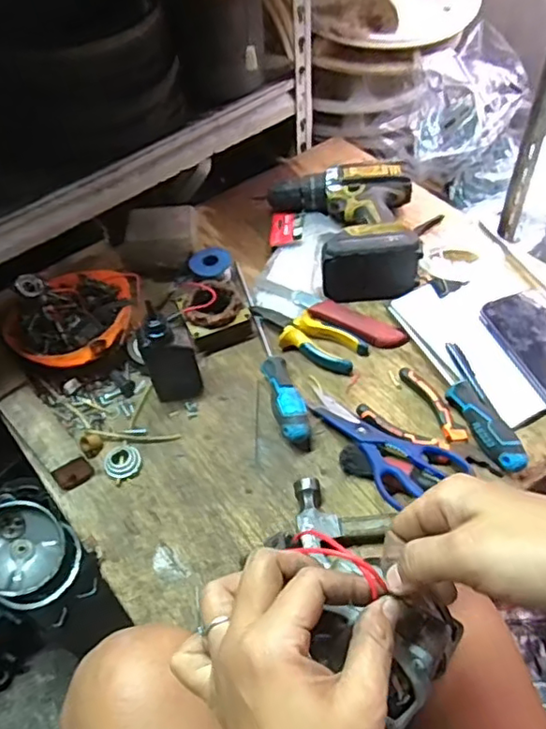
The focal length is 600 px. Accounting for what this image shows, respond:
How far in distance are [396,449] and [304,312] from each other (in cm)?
22.0

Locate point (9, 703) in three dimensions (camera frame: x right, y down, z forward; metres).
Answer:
(-0.367, 0.471, 0.776)

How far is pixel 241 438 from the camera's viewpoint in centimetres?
64.9

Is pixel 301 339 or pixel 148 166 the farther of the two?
pixel 148 166

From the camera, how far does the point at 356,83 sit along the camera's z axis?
104.5 cm

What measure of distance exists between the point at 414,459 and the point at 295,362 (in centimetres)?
19.1

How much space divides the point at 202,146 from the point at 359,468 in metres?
0.546

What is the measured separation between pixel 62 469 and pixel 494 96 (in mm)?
874

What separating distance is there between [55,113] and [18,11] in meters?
0.209

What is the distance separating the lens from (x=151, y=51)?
2.624ft

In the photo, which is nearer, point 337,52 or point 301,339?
point 301,339

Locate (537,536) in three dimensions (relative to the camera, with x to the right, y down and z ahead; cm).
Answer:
(10.5, 6.9, 23.4)

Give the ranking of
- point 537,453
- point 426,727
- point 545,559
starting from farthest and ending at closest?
1. point 537,453
2. point 426,727
3. point 545,559

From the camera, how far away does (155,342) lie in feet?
2.052

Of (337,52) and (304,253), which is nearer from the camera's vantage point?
(304,253)

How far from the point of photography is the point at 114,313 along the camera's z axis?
0.708 meters

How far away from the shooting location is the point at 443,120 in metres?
1.027

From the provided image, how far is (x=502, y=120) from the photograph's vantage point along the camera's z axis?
1.018 meters

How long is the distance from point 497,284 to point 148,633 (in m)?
0.574

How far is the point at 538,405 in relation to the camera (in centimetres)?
63.7

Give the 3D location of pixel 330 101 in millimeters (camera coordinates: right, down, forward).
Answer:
(94, -429, 1057)

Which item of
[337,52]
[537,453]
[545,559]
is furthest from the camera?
[337,52]

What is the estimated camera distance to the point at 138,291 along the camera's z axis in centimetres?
73.4
